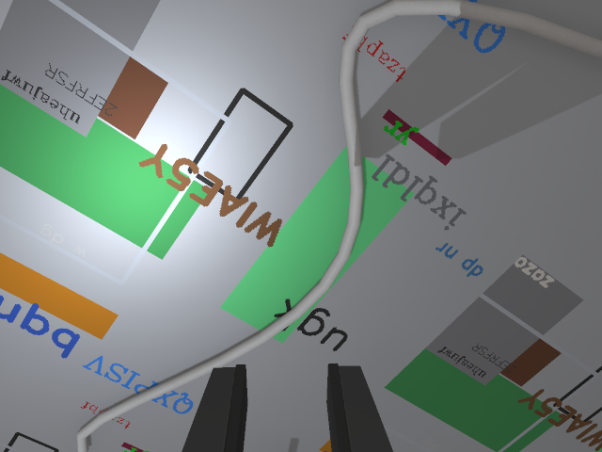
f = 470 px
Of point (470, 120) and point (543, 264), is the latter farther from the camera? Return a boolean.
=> True
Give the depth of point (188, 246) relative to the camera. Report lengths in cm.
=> 19.4 centimeters.
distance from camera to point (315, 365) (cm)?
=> 22.1 centimeters.
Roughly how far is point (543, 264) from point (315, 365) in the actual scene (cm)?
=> 10.9 centimeters.
